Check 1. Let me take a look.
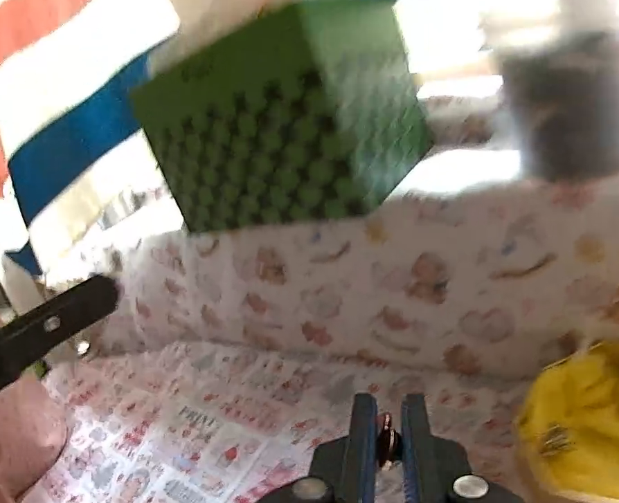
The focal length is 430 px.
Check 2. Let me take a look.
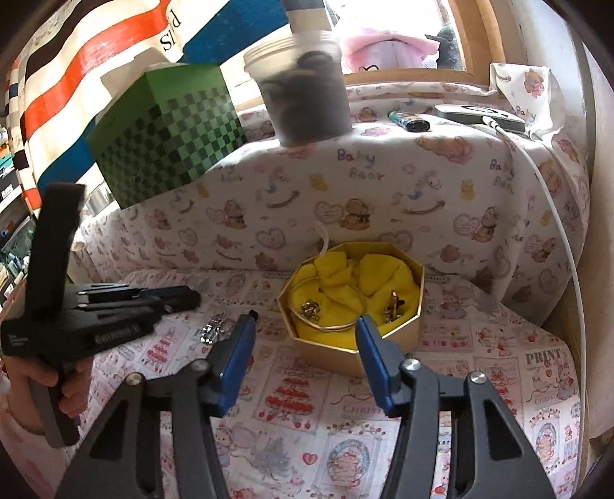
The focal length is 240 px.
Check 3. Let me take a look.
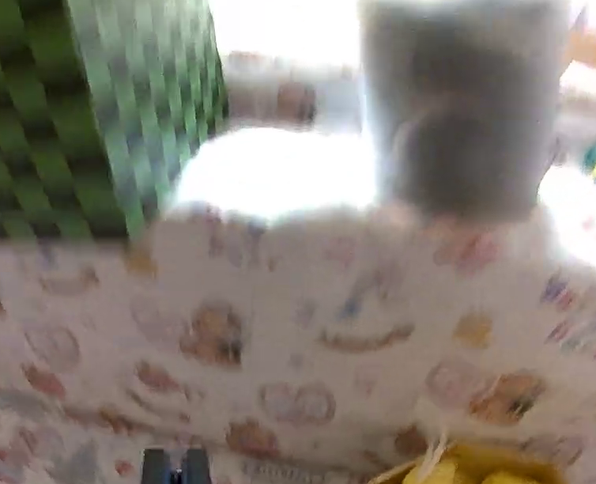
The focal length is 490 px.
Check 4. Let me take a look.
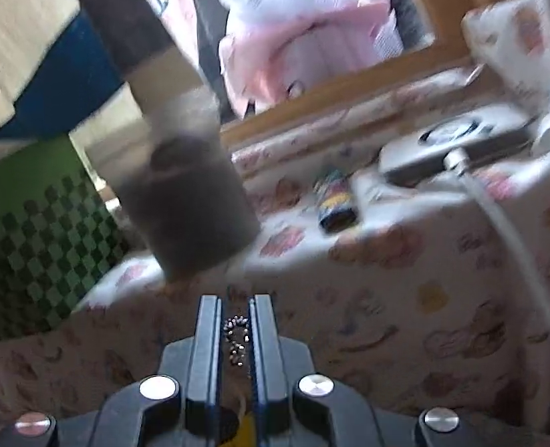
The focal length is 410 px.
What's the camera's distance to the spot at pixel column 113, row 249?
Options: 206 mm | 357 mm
357 mm
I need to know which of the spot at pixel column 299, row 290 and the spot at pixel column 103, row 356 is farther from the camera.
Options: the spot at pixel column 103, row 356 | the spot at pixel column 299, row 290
the spot at pixel column 103, row 356
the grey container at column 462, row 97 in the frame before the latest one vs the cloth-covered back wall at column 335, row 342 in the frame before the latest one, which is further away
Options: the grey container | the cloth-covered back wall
the cloth-covered back wall
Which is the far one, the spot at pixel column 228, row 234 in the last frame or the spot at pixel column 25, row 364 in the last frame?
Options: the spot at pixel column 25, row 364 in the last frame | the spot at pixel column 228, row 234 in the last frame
the spot at pixel column 25, row 364 in the last frame
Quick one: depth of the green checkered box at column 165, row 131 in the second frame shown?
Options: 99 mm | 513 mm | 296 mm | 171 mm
171 mm
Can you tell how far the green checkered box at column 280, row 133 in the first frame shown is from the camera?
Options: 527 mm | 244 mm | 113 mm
244 mm
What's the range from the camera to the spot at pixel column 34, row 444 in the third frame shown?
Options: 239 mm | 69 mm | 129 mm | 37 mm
239 mm
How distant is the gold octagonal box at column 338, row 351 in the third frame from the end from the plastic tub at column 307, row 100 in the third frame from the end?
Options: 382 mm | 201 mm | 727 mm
201 mm
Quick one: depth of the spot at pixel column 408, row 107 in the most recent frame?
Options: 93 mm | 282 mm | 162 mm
282 mm
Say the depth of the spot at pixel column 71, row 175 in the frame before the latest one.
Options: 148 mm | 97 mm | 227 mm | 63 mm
148 mm
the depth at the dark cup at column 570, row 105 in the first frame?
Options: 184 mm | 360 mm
184 mm
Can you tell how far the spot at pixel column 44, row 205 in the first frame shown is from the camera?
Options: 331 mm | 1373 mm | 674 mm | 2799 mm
331 mm
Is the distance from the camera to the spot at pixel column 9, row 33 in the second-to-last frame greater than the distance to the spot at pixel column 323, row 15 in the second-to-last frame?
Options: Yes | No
No
